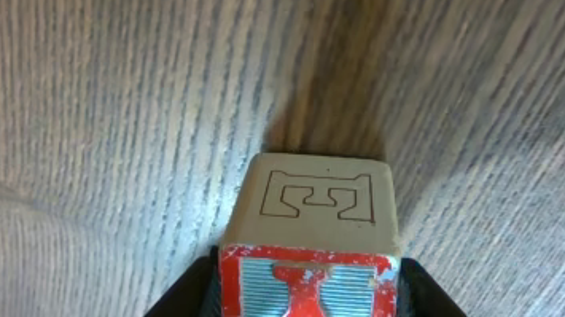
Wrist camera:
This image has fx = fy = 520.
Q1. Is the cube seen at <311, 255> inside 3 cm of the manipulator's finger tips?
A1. Yes

